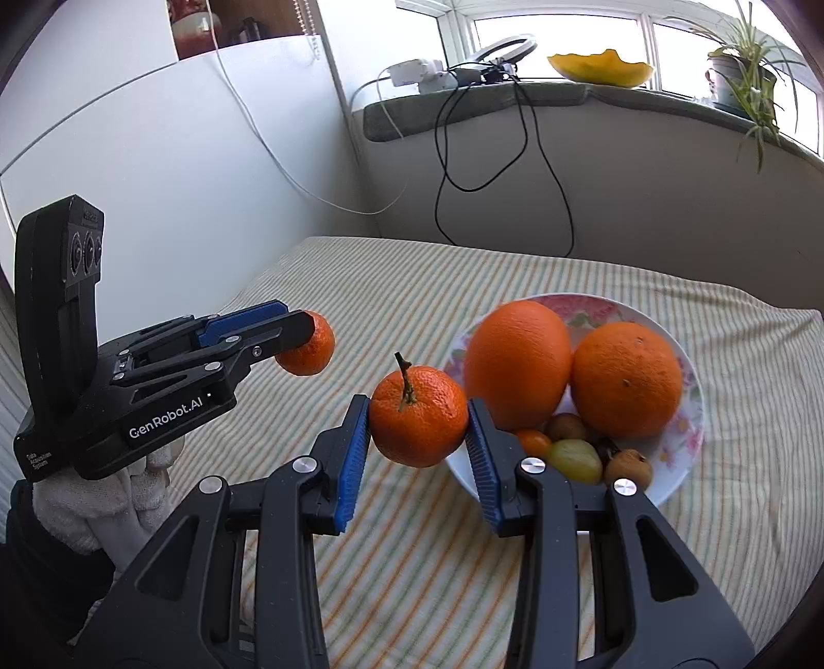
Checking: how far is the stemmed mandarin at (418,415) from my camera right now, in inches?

~3.9in.

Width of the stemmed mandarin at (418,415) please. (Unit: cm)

~3.4cm.

